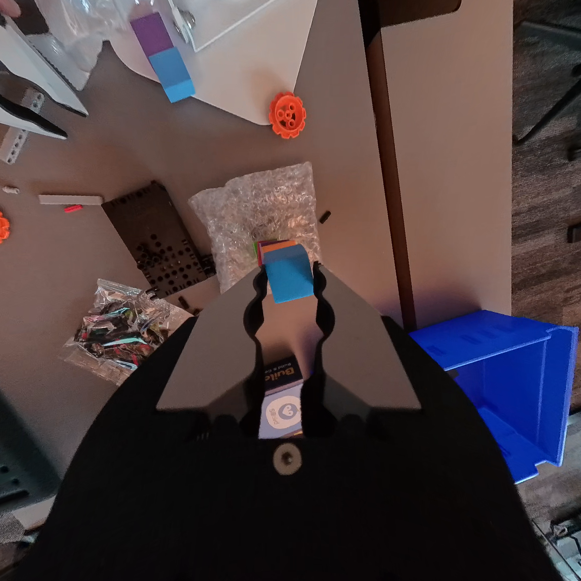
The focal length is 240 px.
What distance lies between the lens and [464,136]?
29.8 cm

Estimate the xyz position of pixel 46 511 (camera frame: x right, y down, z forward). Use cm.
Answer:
(-32.9, 29.8, 32.9)

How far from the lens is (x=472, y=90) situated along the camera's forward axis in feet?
0.936

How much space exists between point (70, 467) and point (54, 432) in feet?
1.248

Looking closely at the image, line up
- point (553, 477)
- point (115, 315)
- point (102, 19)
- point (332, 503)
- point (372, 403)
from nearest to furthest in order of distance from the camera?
point (332, 503), point (372, 403), point (102, 19), point (115, 315), point (553, 477)

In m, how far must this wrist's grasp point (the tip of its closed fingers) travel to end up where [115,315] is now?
0.230

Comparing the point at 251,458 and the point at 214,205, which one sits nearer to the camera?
the point at 251,458

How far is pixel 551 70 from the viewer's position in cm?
101.2

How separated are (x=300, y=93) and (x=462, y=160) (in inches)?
8.46

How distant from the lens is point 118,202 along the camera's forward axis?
0.766ft

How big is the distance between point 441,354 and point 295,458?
0.954ft

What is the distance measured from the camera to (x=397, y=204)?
1.011ft

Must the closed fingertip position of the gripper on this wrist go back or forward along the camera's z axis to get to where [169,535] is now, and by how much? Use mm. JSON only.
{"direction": "back", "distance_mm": 113}

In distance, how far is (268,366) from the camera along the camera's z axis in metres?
0.323

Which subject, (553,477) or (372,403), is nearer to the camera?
(372,403)

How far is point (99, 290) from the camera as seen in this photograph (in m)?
0.251

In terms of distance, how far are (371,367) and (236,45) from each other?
1.031 feet

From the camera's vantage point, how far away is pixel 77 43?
0.668 ft

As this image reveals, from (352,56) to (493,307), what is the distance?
1.252ft

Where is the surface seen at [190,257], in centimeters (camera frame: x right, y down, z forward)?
(-10.6, -3.5, 25.8)

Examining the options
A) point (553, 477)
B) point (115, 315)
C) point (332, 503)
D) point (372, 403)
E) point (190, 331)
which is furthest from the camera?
point (553, 477)

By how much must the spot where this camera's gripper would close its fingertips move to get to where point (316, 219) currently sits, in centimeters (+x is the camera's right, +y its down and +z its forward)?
(2.8, -6.4, 11.6)

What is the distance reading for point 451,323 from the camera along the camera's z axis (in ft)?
1.145

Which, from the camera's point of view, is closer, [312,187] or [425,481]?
[425,481]

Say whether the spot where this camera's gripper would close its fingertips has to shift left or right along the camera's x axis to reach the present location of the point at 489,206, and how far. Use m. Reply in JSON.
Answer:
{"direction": "right", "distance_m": 0.267}

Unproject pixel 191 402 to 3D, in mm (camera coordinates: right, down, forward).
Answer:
(-26, 29, 64)

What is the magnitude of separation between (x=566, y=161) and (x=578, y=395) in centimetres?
143.9
